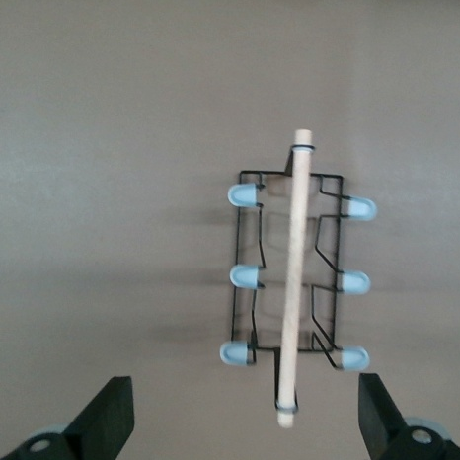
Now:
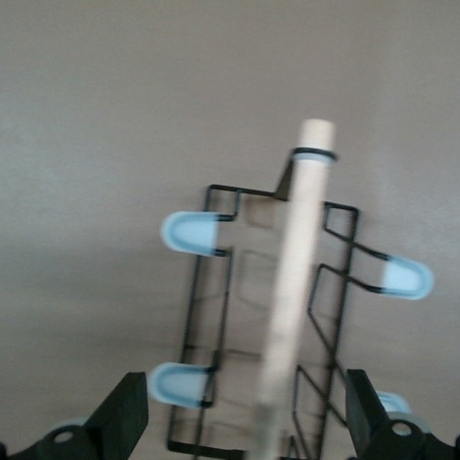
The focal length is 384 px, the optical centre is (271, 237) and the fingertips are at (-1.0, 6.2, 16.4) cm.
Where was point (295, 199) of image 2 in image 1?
[295, 178]
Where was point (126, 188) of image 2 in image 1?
[185, 179]
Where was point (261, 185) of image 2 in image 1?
[274, 167]
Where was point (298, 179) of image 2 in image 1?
[296, 164]
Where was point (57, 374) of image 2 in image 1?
[154, 307]
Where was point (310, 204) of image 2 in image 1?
[304, 182]
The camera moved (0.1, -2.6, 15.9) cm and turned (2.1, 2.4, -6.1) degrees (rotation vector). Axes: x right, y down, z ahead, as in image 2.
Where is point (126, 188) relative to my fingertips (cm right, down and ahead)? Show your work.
In image 1: (185, 179)
Lens distortion: small
Without the rotation = (185, 179) rotated by (-2.1, -2.4, 6.1) degrees = (174, 183)
Shift in x = 174 - 126 = 48 px
Pixels from centre = 174 - 271 = -97 px
Depth = (focal length · move right - pixels from centre · move ahead) / shift = (384 · 0.1 - (-97) · 15.9) / 48 = (38.4 - (-1542.3)) / 48 = 1580.7 / 48 = 32.9 cm
Right of the camera = (x - centre x) · depth / focal length = (126 - 271) · 32.9 / 384 = -12.4 cm
Down from the camera = (y - centre y) · depth / focal length = (188 - 237) · 32.9 / 384 = -4.2 cm
From the fingertips = (right, down, depth) - fingertips = (-12.4, -4.2, 32.9) - (-1.0, 6.2, 16.4) = (-11.4, -10.4, 16.5) cm
Between the fingers? no
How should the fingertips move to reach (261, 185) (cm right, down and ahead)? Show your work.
In image 1: (274, 167)
Lens distortion: small
Without the rotation = (274, 167) rotated by (-2.1, -2.4, 6.1) degrees = (265, 181)
Shift in x = 265 - 261 = 4 px, too small to triangulate
Depth by eye ≈ 33.3 cm
Right of the camera = (x - centre x) · depth / focal length = (261 - 271) · 33.3 / 384 = -0.9 cm
Down from the camera = (y - centre y) · depth / focal length = (185 - 237) · 33.3 / 384 = -4.5 cm
From the fingertips = (right, down, depth) - fingertips = (-0.9, -4.5, 33.3) - (-1.0, 6.2, 16.4) = (0.1, -10.7, 16.9) cm
Between the fingers? no
